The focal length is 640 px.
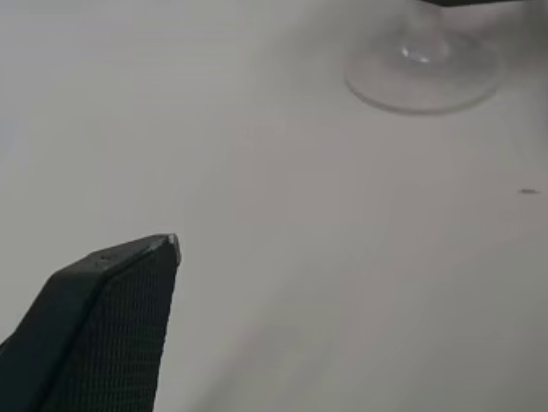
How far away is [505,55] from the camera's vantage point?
10.50 inches

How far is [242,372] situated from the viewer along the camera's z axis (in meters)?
0.174

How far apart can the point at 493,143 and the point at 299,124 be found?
75 millimetres

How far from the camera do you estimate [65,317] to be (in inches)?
2.83

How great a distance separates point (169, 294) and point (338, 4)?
243mm

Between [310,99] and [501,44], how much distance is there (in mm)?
90

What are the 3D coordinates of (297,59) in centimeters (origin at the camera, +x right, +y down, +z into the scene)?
(1.1, -6.5, 28.4)

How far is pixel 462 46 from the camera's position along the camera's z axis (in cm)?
27.5

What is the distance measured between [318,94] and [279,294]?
0.104 meters

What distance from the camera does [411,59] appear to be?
0.895ft

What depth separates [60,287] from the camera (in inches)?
3.06

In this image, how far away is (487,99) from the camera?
0.247 meters

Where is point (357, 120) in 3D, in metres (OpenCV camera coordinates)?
(0.033, -0.033, 0.249)

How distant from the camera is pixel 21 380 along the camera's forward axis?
0.065 m

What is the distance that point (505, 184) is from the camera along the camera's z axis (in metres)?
0.213

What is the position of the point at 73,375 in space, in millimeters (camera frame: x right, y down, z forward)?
(-20, 17, 68)
